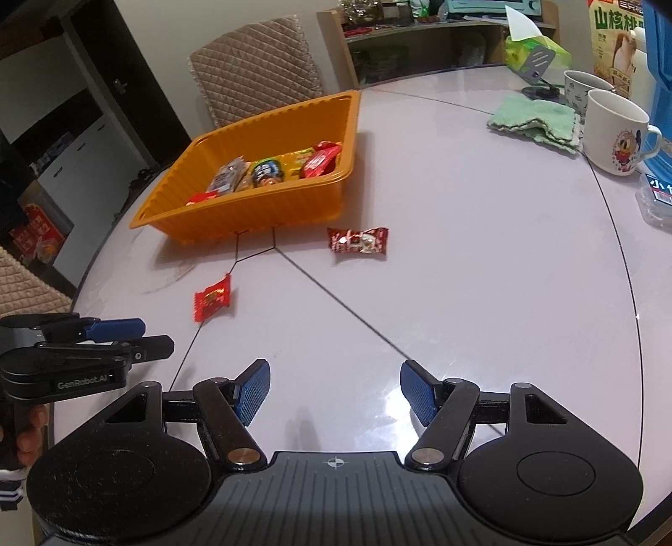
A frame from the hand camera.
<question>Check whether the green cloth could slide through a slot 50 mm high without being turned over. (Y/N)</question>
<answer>Y.</answer>
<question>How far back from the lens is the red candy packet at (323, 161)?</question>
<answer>301 mm.</answer>
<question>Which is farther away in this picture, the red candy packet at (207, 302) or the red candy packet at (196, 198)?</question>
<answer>The red candy packet at (196, 198).</answer>
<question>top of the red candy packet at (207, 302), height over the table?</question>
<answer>18 mm.</answer>
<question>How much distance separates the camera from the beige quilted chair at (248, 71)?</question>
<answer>911 mm.</answer>
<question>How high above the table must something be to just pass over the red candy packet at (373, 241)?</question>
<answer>18 mm.</answer>
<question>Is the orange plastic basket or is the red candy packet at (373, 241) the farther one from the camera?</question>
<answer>The orange plastic basket.</answer>
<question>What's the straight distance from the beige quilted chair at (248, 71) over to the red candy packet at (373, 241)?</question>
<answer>1057 mm.</answer>
